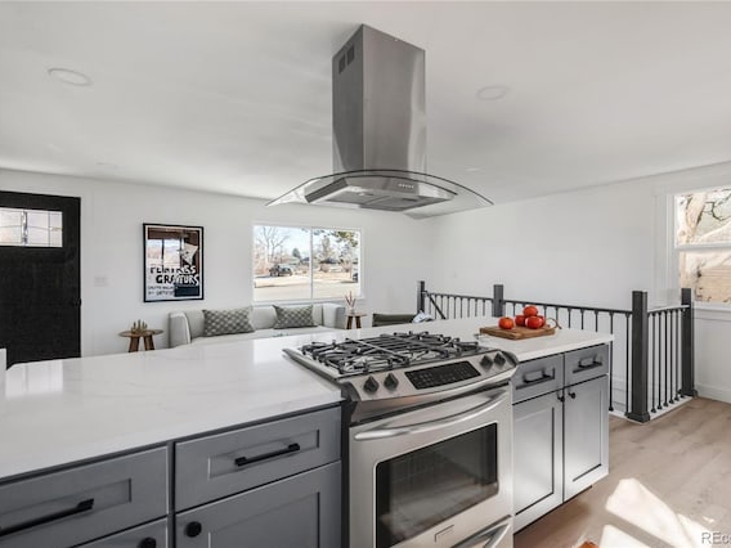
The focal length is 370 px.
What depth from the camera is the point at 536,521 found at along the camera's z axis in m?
1.99

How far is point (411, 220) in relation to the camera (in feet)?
24.0

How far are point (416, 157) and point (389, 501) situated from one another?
59.9 inches

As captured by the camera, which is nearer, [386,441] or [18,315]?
[386,441]

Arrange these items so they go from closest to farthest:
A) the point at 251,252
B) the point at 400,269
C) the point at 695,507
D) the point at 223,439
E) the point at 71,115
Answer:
the point at 223,439, the point at 695,507, the point at 71,115, the point at 251,252, the point at 400,269

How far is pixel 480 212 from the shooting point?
6.38 m

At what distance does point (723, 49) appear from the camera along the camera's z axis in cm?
186

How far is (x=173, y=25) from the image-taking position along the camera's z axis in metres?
1.75

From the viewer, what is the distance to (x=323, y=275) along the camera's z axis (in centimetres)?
641

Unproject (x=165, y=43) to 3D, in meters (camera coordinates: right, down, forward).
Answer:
(-1.00, -1.15, 1.89)

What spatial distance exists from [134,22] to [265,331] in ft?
13.6

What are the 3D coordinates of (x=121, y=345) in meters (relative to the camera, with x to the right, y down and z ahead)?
(-3.11, 0.91, 4.83)

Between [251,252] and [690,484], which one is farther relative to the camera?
[251,252]

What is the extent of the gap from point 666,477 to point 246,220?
5417 mm

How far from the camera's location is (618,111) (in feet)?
8.49

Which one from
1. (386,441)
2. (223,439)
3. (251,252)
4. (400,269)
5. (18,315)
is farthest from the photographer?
(400,269)

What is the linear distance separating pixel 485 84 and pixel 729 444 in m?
3.26

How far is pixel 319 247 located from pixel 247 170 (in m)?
2.34

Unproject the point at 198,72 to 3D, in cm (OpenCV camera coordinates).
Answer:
(-96, -116, 217)

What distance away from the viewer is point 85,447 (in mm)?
876

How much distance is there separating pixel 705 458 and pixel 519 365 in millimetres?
2073

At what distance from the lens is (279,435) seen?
1135mm

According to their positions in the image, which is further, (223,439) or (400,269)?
(400,269)
